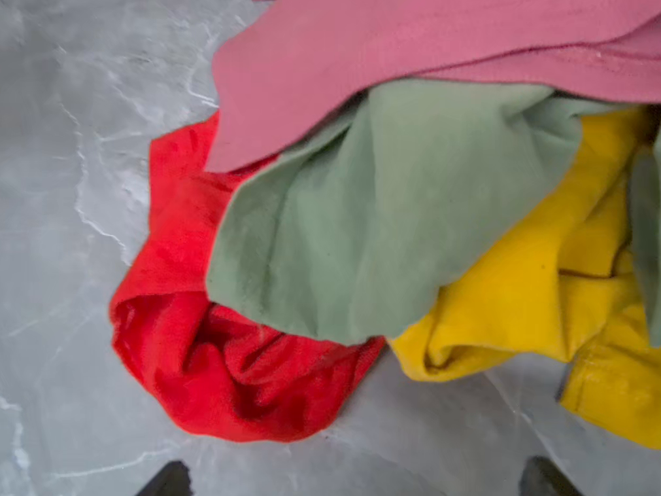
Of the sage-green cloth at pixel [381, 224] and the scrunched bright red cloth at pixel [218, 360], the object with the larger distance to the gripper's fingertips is the scrunched bright red cloth.
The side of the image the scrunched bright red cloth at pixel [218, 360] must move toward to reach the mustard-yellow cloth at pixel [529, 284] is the right.
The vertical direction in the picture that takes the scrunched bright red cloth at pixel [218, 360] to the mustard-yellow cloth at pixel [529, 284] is up.
